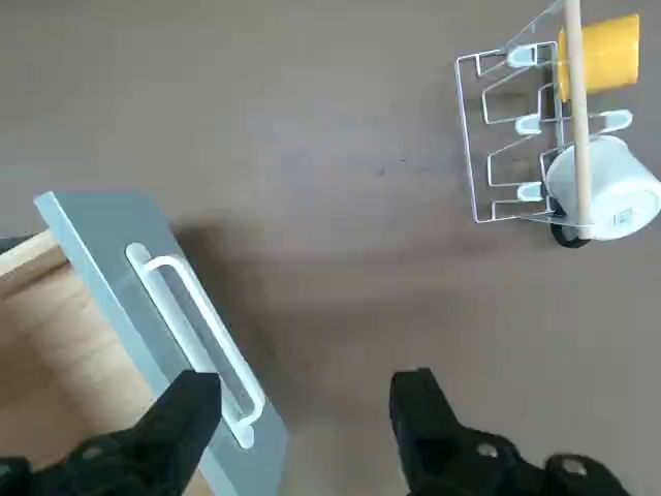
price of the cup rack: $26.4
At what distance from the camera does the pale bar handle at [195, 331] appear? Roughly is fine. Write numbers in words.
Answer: Thirty-six centimetres.
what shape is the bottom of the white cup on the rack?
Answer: round
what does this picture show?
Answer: a black gripper is near an open wooden drawer with a grey front, with a wire rack holding cups off to the upper right.
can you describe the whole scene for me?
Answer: an open drawer with a grey front, a white handle and a light wood inside sits at the left, above a plain greyish-brown surface. at the upper right there's a white wire rack with a wooden bar, holding a yellow cup and a white one. two black gripper fingers poke in from the bottom edge.
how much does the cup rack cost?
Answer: $26.4
